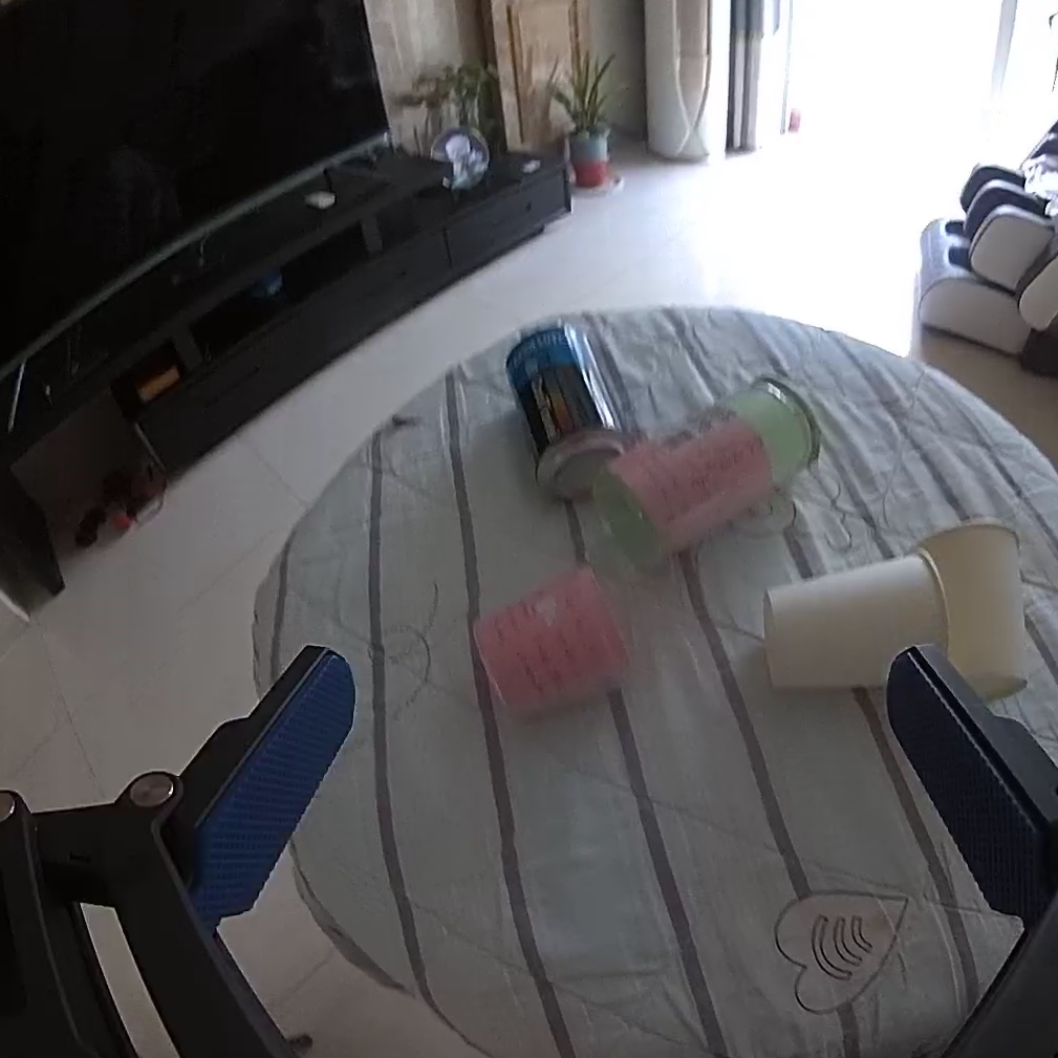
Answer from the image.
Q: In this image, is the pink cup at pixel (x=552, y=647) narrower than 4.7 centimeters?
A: Nope
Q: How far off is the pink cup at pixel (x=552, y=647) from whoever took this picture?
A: 29.0 centimeters
